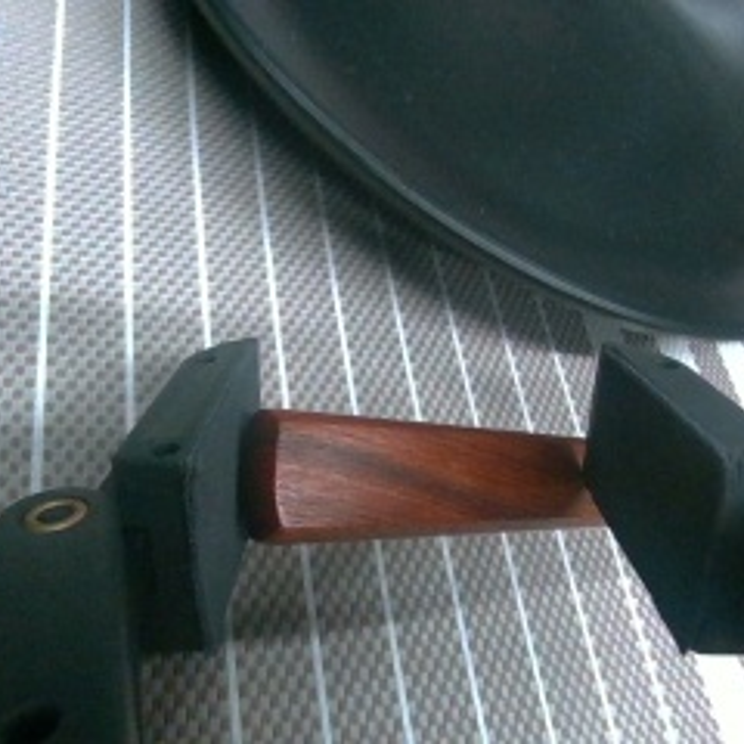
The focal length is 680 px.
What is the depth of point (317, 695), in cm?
9.5
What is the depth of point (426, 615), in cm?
10.8
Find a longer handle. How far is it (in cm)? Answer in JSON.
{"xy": [348, 478], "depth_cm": 8.5}
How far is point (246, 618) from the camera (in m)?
0.10
